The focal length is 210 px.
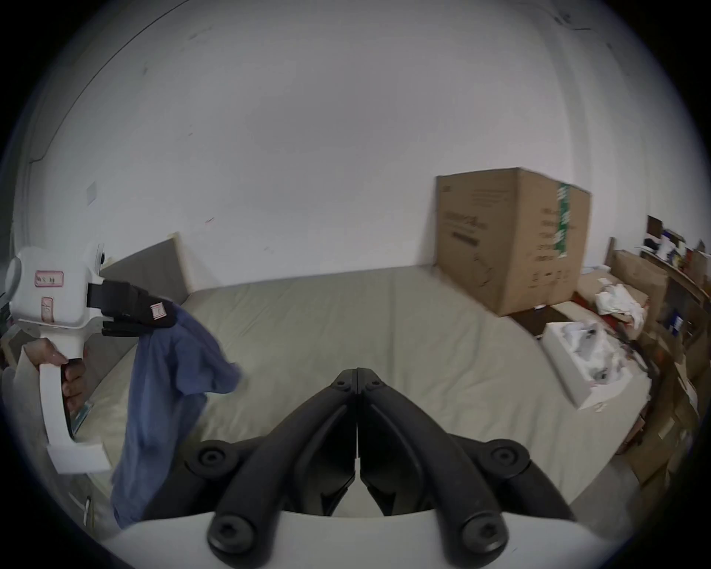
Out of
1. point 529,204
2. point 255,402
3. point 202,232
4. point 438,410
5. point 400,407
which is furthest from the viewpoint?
point 202,232

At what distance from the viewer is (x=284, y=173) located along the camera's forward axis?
36.67 inches

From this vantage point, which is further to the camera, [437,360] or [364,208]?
[364,208]

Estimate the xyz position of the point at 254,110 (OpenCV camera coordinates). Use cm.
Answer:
(-52.9, -91.3, 77.1)

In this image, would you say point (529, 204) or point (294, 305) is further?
point (294, 305)

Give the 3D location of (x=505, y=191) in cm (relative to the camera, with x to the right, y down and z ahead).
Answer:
(47.9, -29.8, 51.8)

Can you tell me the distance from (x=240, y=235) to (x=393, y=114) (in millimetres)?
1040

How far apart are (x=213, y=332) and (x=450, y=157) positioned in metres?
1.397

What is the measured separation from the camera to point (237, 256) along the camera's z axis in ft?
3.489

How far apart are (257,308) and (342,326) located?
0.394m

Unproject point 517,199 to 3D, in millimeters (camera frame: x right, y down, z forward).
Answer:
(484, -255, 474)

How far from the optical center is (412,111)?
839mm

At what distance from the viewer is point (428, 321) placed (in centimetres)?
64.5

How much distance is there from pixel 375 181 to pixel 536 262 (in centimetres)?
81.7

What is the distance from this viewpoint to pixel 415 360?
1.625ft

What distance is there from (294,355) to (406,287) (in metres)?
0.551

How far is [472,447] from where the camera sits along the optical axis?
48 mm

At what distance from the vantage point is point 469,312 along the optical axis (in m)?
0.667

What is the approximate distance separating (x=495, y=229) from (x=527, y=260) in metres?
0.156

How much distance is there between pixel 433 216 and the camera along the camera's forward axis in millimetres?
1078

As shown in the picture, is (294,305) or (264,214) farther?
(264,214)

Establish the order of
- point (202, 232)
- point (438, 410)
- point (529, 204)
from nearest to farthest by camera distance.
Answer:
point (438, 410), point (529, 204), point (202, 232)

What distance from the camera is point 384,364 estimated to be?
0.495m
